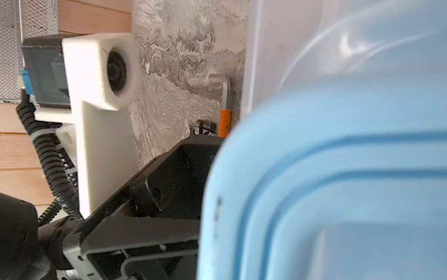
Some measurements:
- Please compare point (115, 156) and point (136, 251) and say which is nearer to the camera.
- Point (136, 251).
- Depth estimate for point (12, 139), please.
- 603 millimetres.
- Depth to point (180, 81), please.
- 435 millimetres.
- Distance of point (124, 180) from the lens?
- 187 millimetres.
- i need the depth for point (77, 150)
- 159 millimetres.
